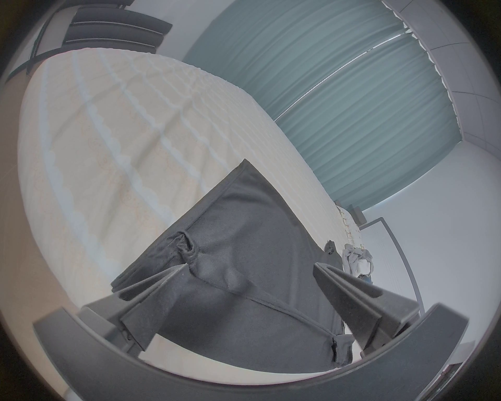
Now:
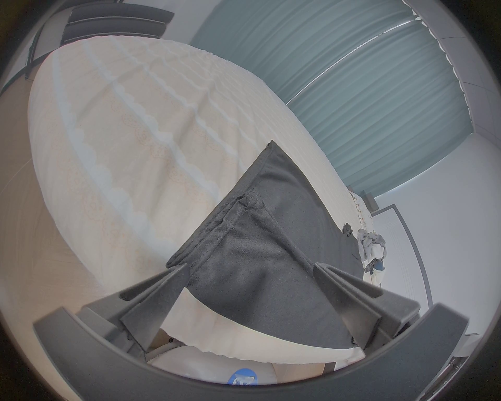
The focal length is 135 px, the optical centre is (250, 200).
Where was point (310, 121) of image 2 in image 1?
[297, 136]
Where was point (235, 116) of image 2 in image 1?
[207, 134]
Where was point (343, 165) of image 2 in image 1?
[330, 179]
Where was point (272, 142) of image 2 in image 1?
[245, 160]
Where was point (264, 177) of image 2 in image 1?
[229, 199]
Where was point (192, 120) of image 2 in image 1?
[157, 141]
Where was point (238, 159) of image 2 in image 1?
[201, 180]
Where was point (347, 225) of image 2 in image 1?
[330, 242]
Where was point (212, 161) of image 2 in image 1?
[169, 184]
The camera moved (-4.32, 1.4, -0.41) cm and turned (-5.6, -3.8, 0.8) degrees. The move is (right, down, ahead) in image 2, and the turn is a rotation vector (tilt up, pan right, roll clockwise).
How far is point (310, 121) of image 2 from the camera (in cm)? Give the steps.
Same point in image 1: (297, 136)
Lens distortion: too large to triangulate
Estimated depth ≈ 137.2 cm
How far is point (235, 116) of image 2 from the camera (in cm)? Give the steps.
Same point in image 1: (207, 134)
Lens distortion: too large to triangulate
Estimated depth ≈ 25.4 cm
